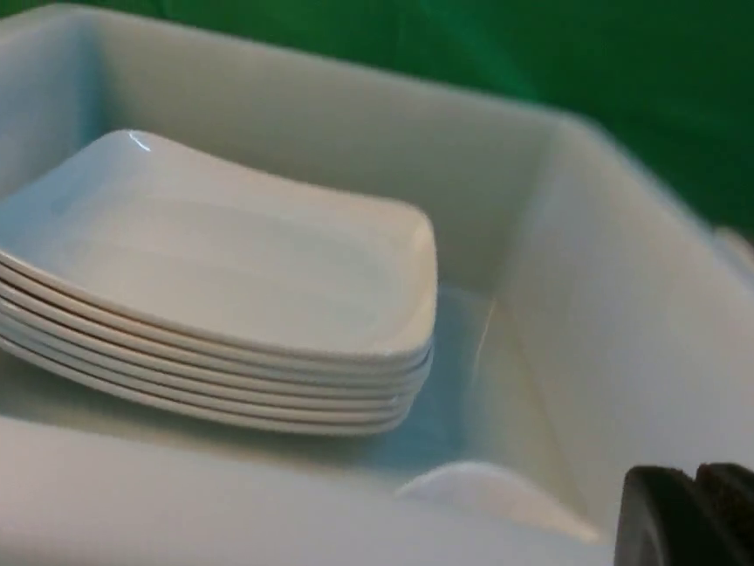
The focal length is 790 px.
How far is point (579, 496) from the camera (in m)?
0.434
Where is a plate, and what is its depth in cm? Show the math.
Location: (251, 258)
Edges: (17, 193), (435, 306)
Span in pixels = sqrt((435 - 17)**2 + (306 - 193)**2) = 433 px
Actual span ~ 23.4 cm
Distance = focal length * actual span / span in pixels = 790 * 23.4 / 433 = 42.7 cm
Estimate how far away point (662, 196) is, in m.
0.467
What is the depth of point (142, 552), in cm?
12.5
